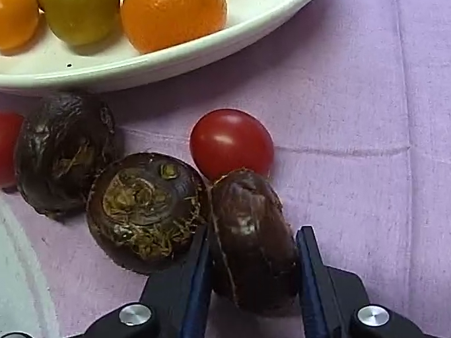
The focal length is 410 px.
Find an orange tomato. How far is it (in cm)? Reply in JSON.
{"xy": [8, 12], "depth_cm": 16.9}
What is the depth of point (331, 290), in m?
0.092
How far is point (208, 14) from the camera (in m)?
0.158
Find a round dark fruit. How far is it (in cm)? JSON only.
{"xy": [148, 203], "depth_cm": 12.5}
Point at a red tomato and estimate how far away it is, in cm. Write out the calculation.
Location: (228, 140)
Endpoints: (190, 147), (272, 140)
Size in the image = √((272 - 190)² + (147 - 140)²) = 82 px
Physical size ≈ 2.8 cm
Depth = focal length × physical size / size in the image = 410 × 2.8 / 82 = 14.0 cm
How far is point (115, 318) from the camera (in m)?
0.077
